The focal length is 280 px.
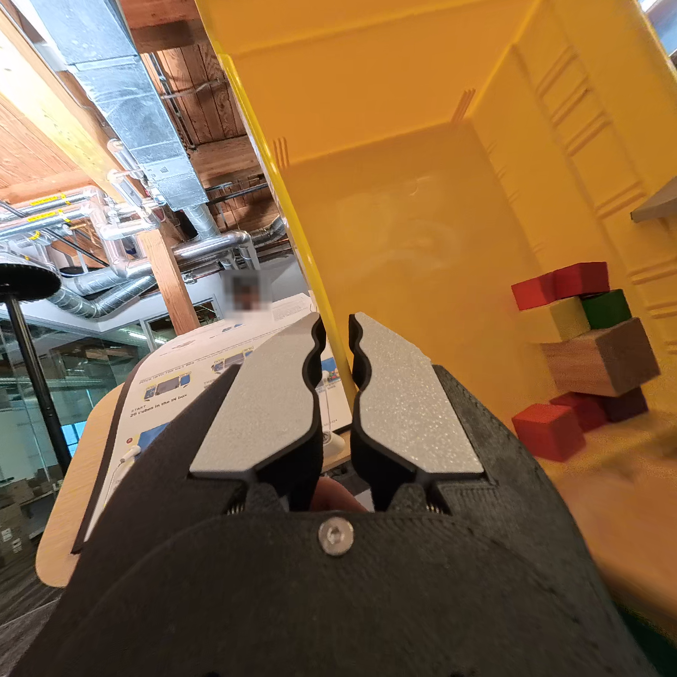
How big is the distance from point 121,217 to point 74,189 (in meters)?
0.391

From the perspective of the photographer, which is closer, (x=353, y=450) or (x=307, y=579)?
(x=307, y=579)

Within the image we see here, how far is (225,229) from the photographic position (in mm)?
3803

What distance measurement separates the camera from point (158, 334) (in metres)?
3.940

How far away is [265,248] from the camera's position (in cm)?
459.8

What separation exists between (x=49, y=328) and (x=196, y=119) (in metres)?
2.616

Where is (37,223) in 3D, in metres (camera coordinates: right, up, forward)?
(-2.426, 0.925, 2.290)

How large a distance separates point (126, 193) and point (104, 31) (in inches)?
38.75

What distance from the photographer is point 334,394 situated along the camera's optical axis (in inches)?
12.17

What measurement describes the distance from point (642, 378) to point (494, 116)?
8.23 inches

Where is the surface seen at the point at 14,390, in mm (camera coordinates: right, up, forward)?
(-4786, -764, 4202)

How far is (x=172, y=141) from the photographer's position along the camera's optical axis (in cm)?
180.8

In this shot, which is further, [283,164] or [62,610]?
[283,164]

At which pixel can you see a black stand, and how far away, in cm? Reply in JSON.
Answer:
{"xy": [29, 285], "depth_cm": 148.9}

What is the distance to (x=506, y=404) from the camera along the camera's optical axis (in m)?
0.197

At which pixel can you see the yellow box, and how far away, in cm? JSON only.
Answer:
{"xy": [403, 183], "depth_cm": 22.4}

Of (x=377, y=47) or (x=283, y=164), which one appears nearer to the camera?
(x=377, y=47)

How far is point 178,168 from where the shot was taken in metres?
2.006

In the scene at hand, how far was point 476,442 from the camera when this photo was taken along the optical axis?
69mm

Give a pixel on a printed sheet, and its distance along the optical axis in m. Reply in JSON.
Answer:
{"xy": [165, 384], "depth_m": 0.370}
